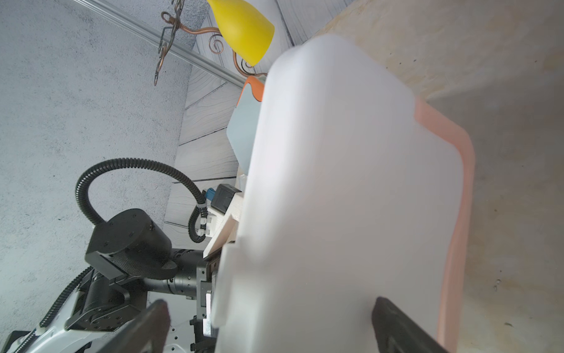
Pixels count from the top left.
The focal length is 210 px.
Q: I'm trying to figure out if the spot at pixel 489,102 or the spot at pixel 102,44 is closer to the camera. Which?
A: spot at pixel 489,102
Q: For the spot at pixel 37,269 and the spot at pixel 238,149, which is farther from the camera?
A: spot at pixel 37,269
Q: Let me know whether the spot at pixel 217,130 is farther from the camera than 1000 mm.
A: no
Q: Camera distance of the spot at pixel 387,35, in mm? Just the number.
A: 390
